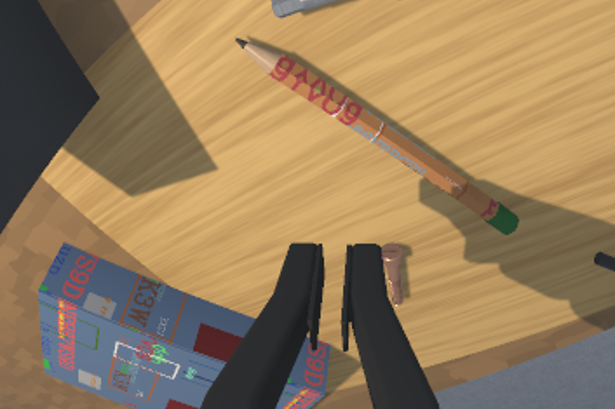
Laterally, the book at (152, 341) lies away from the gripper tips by 11.0 cm left.
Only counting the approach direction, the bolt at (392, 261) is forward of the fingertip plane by 5.9 cm.
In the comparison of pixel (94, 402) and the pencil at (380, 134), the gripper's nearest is the pencil at (380, 134).
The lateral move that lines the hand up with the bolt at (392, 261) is 1.9 cm right.
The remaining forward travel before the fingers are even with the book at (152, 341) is 4.1 cm.
